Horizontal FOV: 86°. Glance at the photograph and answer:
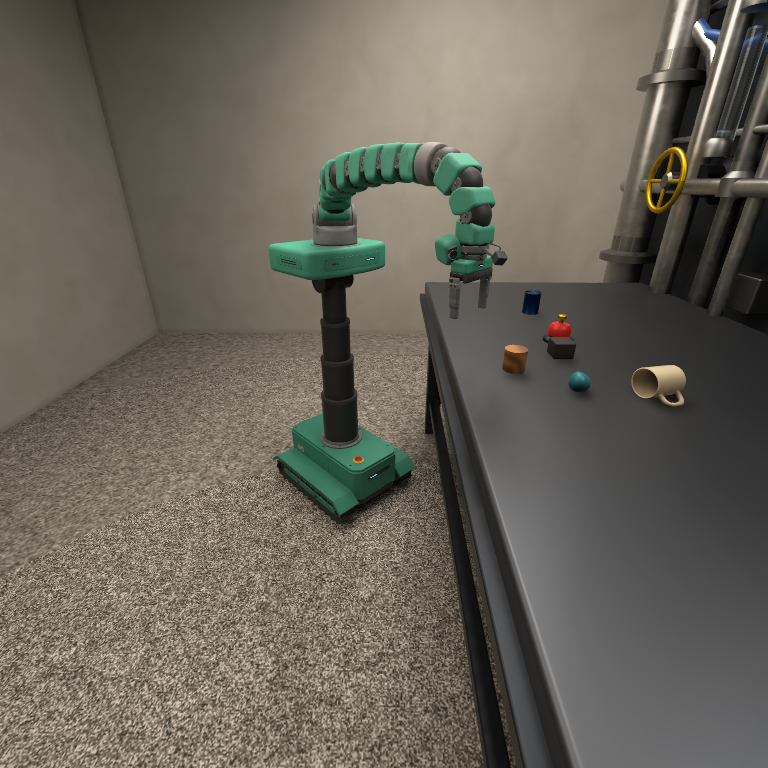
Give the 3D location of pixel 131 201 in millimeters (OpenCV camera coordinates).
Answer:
(-2149, -1553, 3516)

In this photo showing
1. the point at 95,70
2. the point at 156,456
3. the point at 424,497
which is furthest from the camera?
the point at 95,70

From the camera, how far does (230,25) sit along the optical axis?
117.37 inches

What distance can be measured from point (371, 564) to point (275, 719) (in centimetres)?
56.7

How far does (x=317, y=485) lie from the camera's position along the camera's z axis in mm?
1803

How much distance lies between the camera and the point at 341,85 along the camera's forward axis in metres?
3.12

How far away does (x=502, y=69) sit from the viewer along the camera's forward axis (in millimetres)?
3056

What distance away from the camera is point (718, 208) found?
5.207 ft

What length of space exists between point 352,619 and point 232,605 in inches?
16.67

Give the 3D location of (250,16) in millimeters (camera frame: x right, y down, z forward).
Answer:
(-955, -2630, 2956)

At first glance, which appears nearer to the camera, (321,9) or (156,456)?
(156,456)

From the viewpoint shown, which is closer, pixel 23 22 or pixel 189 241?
pixel 23 22

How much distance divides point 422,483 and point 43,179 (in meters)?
3.09

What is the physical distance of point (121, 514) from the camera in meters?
1.83

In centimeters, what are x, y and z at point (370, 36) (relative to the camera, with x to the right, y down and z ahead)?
(-9.8, -251.5, 299.0)

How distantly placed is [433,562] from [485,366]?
2.849 ft

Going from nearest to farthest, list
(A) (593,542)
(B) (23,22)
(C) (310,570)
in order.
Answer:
(A) (593,542)
(C) (310,570)
(B) (23,22)

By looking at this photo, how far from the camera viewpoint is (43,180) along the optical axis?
2.69 m

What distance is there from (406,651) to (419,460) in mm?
993

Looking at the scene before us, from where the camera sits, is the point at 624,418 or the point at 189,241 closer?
the point at 624,418

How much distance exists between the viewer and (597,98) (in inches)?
122.82

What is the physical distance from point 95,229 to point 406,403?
2.73 meters

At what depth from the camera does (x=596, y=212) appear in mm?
3466
